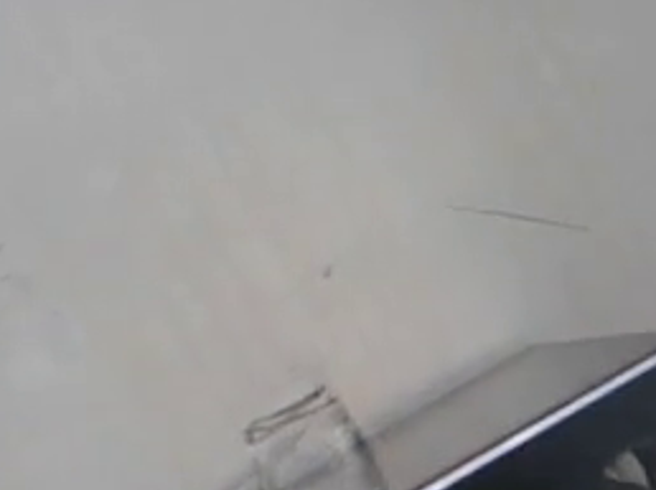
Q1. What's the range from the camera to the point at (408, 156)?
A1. Approximately 22.7 cm.

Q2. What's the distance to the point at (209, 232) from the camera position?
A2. Roughly 22.3 cm.

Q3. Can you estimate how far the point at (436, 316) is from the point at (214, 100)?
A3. Approximately 5.5 cm.

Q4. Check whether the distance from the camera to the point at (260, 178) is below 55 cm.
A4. yep

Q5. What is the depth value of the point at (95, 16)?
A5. Looks like 22.7 cm.

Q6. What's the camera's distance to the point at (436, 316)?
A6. Roughly 22.3 cm.

